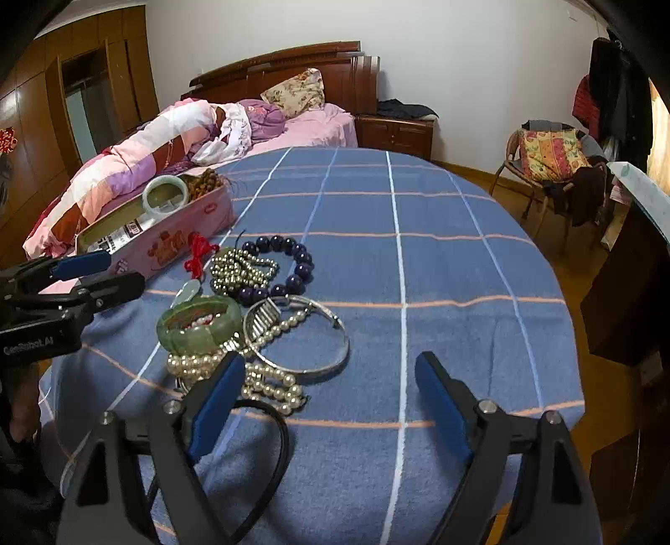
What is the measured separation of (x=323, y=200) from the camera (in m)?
0.30

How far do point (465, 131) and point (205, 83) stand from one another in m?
2.39

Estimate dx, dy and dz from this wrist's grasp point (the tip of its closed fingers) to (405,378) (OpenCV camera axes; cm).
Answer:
(4.5, 1.7, 1.0)

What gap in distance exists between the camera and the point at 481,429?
0.203 feet

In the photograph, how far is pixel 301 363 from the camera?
0.16 m

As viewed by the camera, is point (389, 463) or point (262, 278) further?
point (262, 278)

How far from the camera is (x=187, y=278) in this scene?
8.72 inches

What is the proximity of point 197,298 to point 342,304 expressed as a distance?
112mm

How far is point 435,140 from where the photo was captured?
5.448 feet

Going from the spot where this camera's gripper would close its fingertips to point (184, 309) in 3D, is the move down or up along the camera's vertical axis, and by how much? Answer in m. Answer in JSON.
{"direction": "up", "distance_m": 0.019}

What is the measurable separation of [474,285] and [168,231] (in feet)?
0.94

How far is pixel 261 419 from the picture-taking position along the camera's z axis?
0.420 ft

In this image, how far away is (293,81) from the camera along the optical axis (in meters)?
1.39

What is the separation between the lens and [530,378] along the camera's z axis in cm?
11.4

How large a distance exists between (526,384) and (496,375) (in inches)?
0.90

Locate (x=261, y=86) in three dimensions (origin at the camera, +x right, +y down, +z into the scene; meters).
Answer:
(-0.530, -1.621, 1.565)

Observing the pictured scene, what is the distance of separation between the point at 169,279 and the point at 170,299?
0.103 ft

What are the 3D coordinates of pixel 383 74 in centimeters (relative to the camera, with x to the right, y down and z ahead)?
(42.9, -160.7, 141.5)

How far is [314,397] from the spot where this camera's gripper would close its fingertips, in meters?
0.03

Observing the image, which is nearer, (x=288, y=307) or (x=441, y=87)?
(x=288, y=307)

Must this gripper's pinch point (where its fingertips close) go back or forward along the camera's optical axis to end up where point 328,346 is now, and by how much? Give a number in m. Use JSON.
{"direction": "forward", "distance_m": 0.034}

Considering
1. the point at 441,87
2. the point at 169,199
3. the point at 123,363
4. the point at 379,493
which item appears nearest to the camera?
the point at 379,493

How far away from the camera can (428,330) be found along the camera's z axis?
16.1 centimetres

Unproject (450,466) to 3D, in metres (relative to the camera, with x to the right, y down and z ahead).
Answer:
(0.061, 0.088, 0.093)

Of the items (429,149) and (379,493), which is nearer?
(379,493)

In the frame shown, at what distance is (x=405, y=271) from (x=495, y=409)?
14.9cm

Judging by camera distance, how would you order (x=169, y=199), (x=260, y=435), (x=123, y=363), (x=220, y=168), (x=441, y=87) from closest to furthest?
(x=260, y=435), (x=123, y=363), (x=169, y=199), (x=220, y=168), (x=441, y=87)
